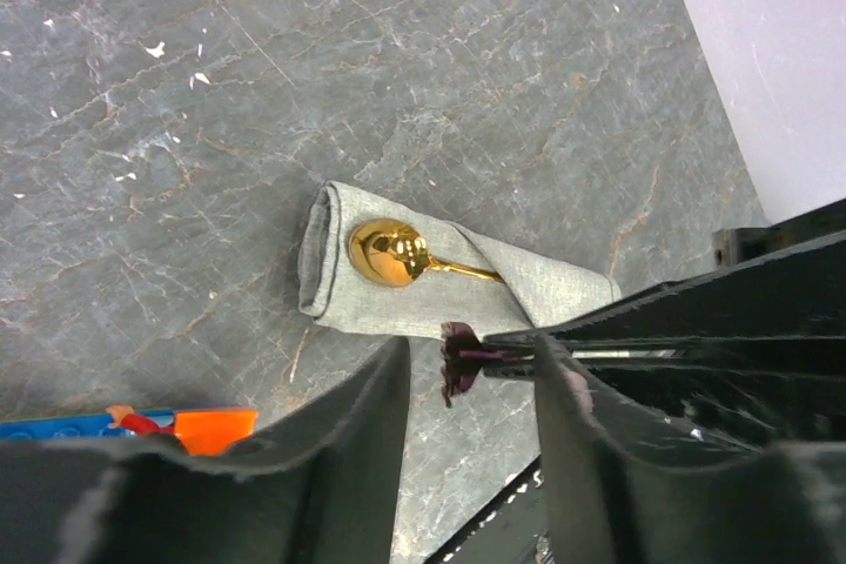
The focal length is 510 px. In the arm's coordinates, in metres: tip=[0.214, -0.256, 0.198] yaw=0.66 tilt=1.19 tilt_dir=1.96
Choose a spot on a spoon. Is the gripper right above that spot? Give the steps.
Spoon: at (390, 257)
Where the gripper would land: (439, 351)
Offset right in the picture: about 0.040 m (measured parallel to the ground, though from here the point appears left of the landing spot)
Offset up in the picture: about 0.069 m
Picture right, in the arm's axes = (cos(yaw), sin(yaw)) = (cos(0.66), sin(0.66)) = (0.790, 0.613)
Picture up, in the arm's axes = (-sin(yaw), cos(yaw)) = (-0.613, 0.790)
Move = offset right * picture right + offset up * picture up = 0.040 * (0.790, 0.613) + 0.069 * (-0.613, 0.790) = (-0.011, 0.079) m
New position = tip + move = (0.214, -0.256) + (-0.011, 0.079) = (0.203, -0.177) m
Distance to move = sqrt((-0.011)^2 + 0.079^2) = 0.080 m
Lined up (within 0.02 m)? 0.080 >= 0.02, so no
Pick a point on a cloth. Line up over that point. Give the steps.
Cloth: at (554, 290)
Where the gripper would land: (439, 351)
Offset right in the picture: about 0.185 m
Offset up in the picture: about 0.068 m
Picture right, in the arm's axes = (cos(yaw), sin(yaw)) = (cos(0.66), sin(0.66)) = (0.790, 0.613)
Picture up, in the arm's axes = (-sin(yaw), cos(yaw)) = (-0.613, 0.790)
Move = offset right * picture right + offset up * picture up = 0.185 * (0.790, 0.613) + 0.068 * (-0.613, 0.790) = (0.104, 0.167) m
New position = tip + move = (0.214, -0.256) + (0.104, 0.167) = (0.318, -0.089) m
Distance to move = sqrt(0.104^2 + 0.167^2) = 0.197 m
Lined up before the move (within 0.02 m)? 0.197 >= 0.02, so no
